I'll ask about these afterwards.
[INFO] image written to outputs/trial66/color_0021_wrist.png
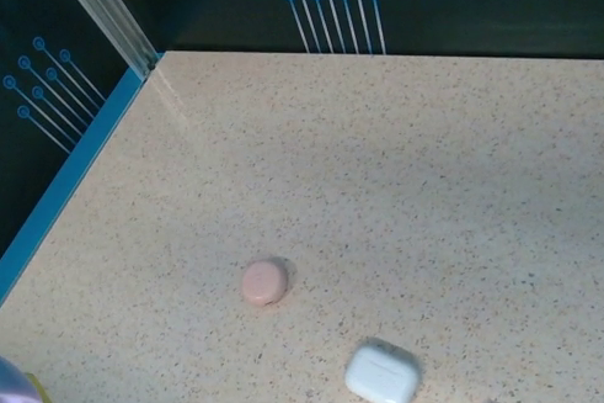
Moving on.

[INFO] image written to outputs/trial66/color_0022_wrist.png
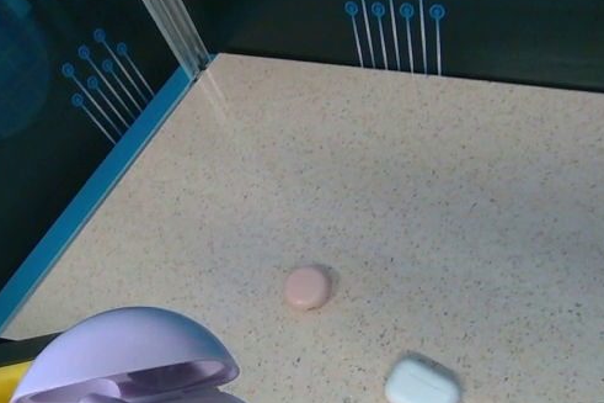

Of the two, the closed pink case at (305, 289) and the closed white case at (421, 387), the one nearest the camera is the closed white case.
